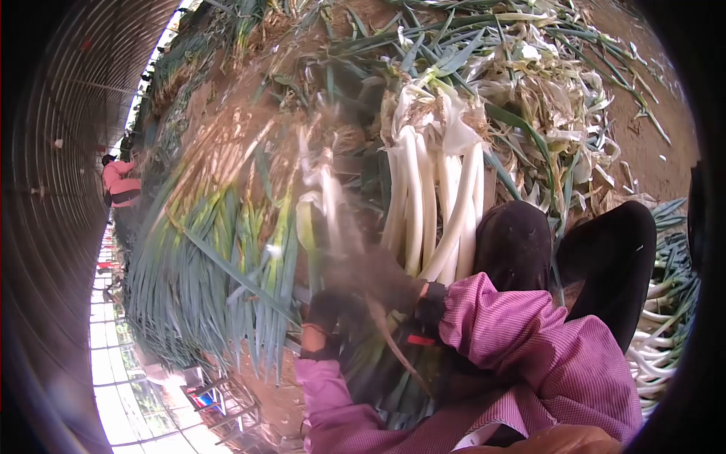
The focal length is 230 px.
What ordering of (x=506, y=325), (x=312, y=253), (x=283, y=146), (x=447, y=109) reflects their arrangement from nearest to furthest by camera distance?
(x=506, y=325) → (x=447, y=109) → (x=312, y=253) → (x=283, y=146)

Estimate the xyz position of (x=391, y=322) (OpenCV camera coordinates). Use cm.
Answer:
(5.7, 15.5, 32.7)

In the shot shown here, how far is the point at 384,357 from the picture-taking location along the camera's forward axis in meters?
0.353

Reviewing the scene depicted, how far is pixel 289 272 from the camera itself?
1.839ft

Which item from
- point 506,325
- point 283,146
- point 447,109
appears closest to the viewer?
point 506,325

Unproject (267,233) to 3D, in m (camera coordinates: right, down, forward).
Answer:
(-0.246, 0.034, 0.628)

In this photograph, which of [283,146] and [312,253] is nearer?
[312,253]

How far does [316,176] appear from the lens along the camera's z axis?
0.521 metres

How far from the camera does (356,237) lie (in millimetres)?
373

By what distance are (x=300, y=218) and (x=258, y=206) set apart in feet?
0.565

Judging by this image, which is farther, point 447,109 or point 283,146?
point 283,146

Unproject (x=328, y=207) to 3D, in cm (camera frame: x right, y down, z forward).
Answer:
(-5.2, -3.0, 48.9)

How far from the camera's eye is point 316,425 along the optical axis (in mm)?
289

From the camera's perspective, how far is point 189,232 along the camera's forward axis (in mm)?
594

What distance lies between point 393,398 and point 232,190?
0.724 meters

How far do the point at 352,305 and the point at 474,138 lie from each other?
36.9 cm

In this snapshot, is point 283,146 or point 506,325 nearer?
point 506,325

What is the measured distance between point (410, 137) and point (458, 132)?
84mm

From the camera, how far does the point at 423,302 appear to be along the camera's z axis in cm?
28.1

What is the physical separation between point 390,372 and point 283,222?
42.2cm

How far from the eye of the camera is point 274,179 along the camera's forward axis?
0.603 metres

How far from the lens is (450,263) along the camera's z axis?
325 millimetres

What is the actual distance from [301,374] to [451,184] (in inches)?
17.10
